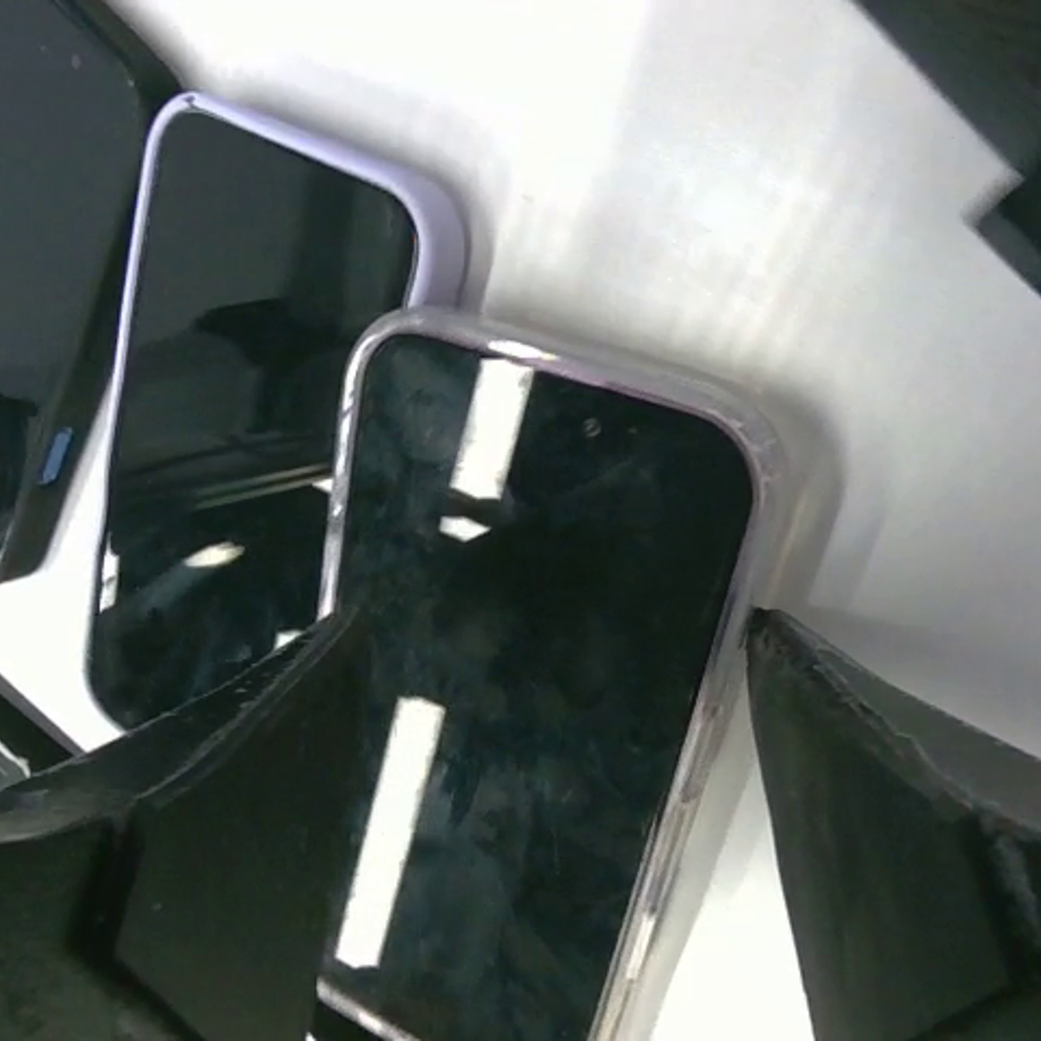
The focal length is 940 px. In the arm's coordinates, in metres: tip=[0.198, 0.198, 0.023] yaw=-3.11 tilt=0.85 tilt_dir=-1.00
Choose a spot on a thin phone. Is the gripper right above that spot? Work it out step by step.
Thin phone: pixel (543, 543)
Where the gripper would land: (562, 626)
Error right in the picture: about -0.004 m
Error up in the picture: about 0.013 m
Picture right, in the arm's axes = (cos(yaw), sin(yaw)) = (cos(-3.11), sin(-3.11)) = (-1.000, -0.032)
Picture up, in the arm's axes = (-sin(yaw), cos(yaw)) = (0.032, -1.000)
Move = error right * picture right + error up * picture up = -0.004 * (-1.000, -0.032) + 0.013 * (0.032, -1.000) = (0.004, -0.013) m
Goal = tip + move = (0.198, 0.198) + (0.004, -0.013) = (0.202, 0.185) m
Distance to move = sqrt(0.004^2 + (-0.013)^2) = 0.014 m
Lined up (within 0.02 m)? 0.014 < 0.02, so yes
